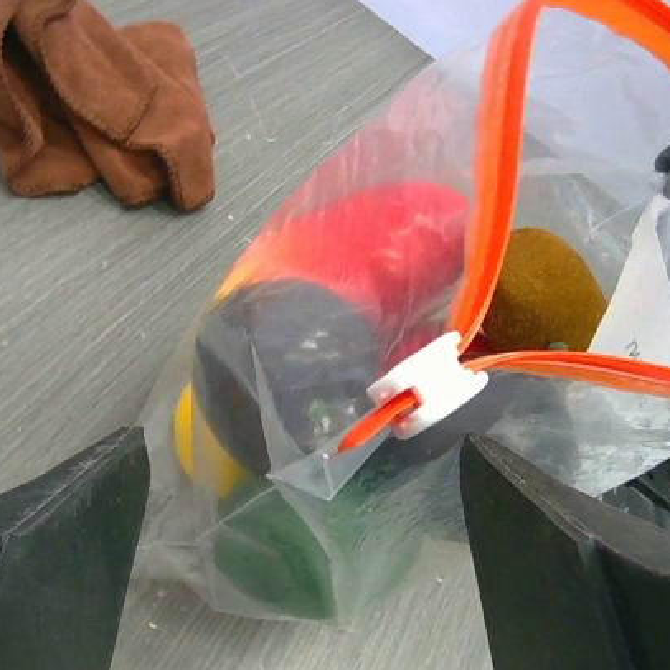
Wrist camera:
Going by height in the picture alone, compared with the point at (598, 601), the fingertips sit higher.
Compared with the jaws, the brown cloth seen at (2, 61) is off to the left.
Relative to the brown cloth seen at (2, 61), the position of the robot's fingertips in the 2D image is lower.
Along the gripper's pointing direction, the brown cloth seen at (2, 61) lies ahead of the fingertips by 24.9 centimeters.
